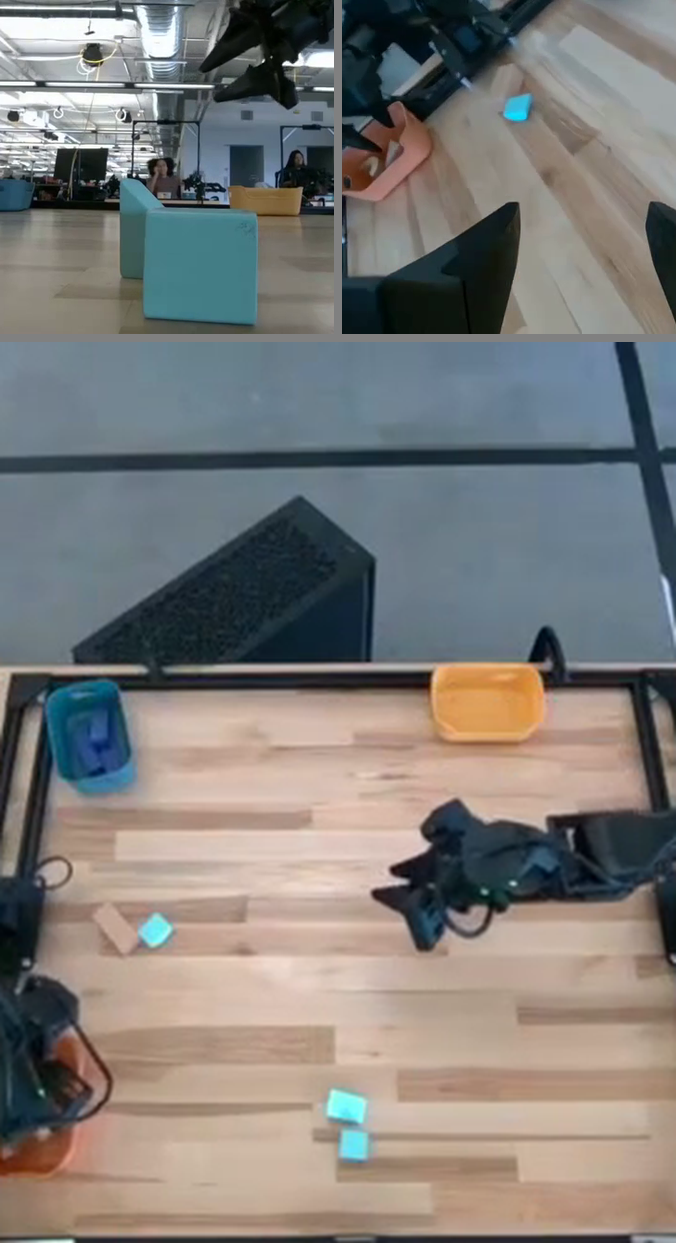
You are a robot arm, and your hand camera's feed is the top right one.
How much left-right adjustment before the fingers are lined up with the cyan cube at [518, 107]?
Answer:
Left by 62 millimeters.
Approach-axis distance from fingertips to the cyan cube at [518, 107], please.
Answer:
Roughly 318 millimeters.
